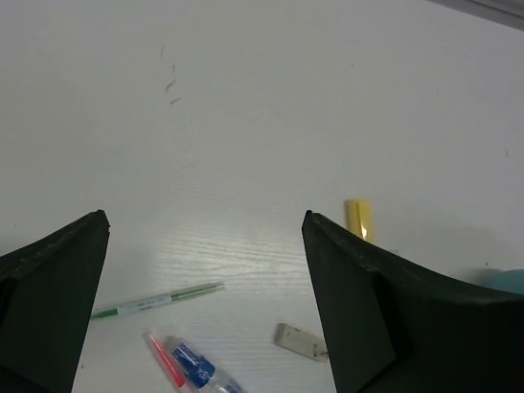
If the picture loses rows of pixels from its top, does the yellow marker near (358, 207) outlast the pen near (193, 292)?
no

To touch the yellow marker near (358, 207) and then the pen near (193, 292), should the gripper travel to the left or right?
left

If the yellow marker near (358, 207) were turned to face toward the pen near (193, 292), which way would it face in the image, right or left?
left

